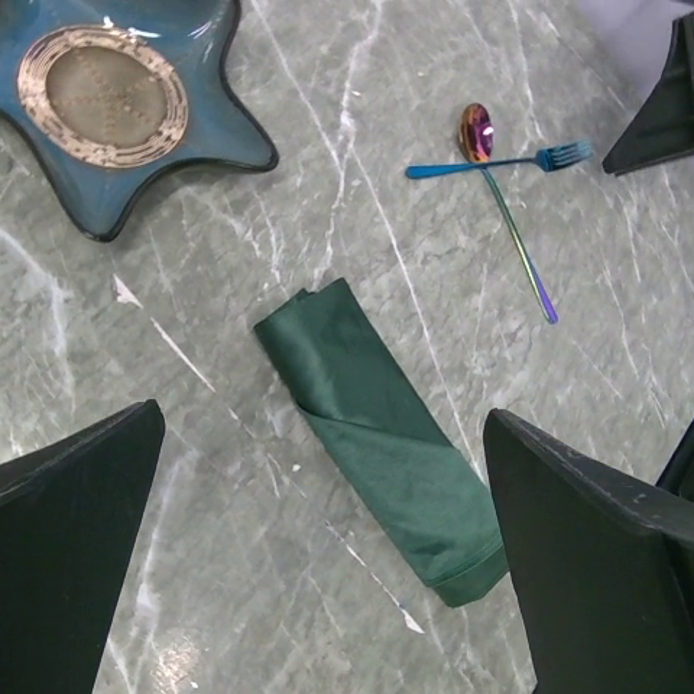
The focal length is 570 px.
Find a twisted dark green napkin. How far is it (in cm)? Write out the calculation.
Pixel: (417, 483)
Endpoints: (291, 300), (488, 588)
Span in pixels = √((488 − 291)² + (588 − 300)²) = 349 px
Real span ≈ 24.8 cm
Depth = focal length × real span / span in pixels = 570 × 24.8 / 349 = 40.5 cm
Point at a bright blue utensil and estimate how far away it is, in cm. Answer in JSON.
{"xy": [567, 155], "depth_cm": 56.2}
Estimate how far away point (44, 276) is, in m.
0.35
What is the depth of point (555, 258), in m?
0.53
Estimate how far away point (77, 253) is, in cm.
35.9
